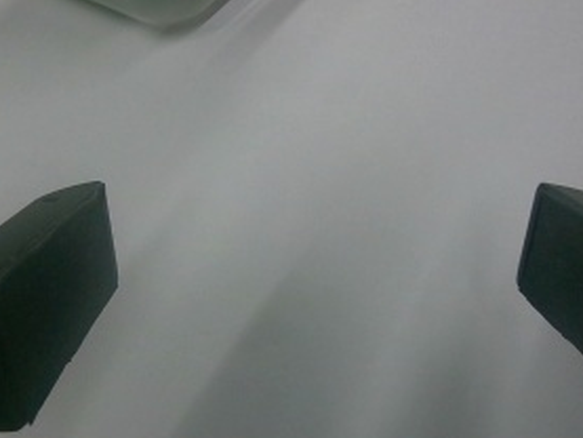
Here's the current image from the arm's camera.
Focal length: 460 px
Let me know the depth of the point at (89, 125).
0.178 m.
distance camera the point at (19, 144)
0.177 m.
Along the viewing direction, how far away is the point at (171, 22)?
0.195 m.
The point at (403, 392) closer than the point at (11, 262)?
No.
How far away from the viewer does the point at (512, 207) sit?
0.137 m.
